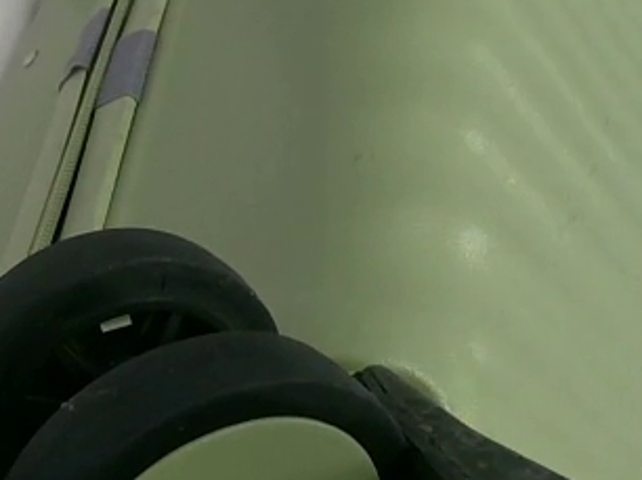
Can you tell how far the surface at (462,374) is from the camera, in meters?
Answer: Depth: 0.173m.
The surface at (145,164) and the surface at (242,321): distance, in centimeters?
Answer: Approximately 10.0cm.
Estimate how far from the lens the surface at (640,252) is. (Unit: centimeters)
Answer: Maybe 29.4cm.
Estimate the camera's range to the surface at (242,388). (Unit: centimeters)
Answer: Approximately 9.8cm.
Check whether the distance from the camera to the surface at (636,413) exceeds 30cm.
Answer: no
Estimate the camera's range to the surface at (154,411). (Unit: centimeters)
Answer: I'd estimate 9.5cm.
